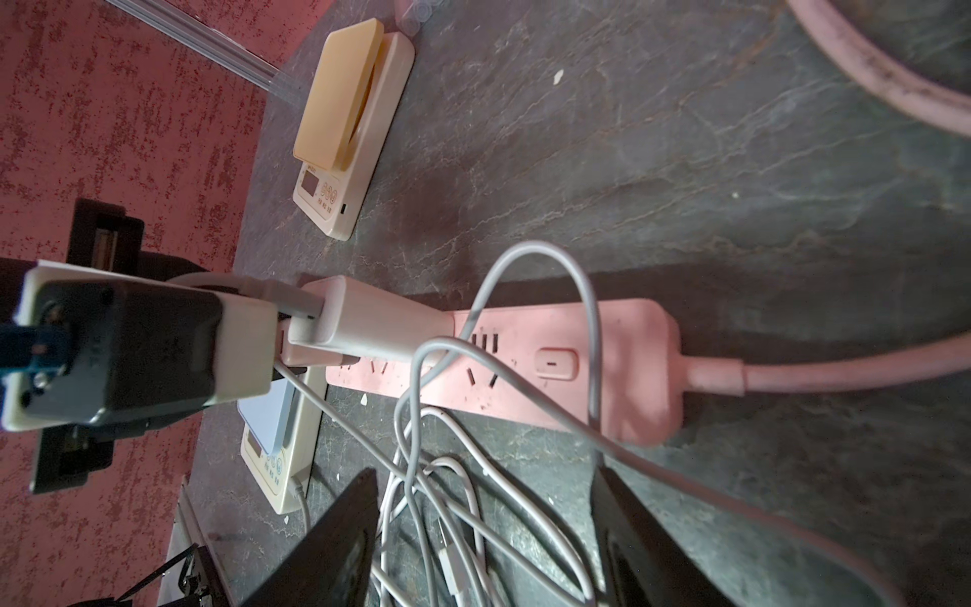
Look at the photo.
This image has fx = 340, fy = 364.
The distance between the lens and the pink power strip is 14cm.
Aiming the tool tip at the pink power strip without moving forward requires 2cm right and 1cm up.
